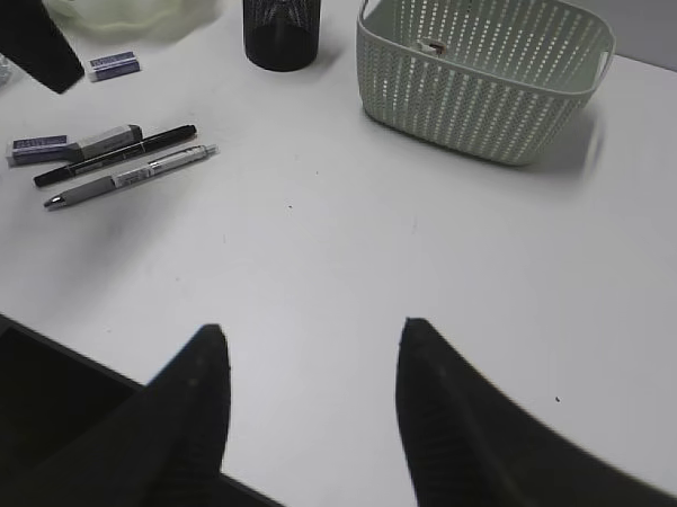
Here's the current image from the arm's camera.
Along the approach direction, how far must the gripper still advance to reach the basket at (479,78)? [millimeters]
342 millimeters.

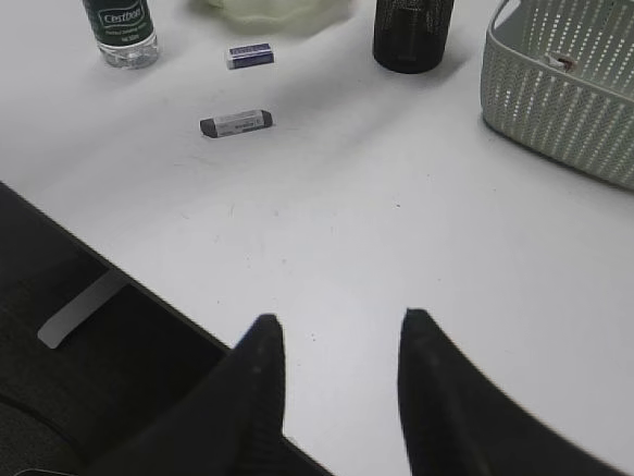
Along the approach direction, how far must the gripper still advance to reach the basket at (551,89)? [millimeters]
338 millimeters.

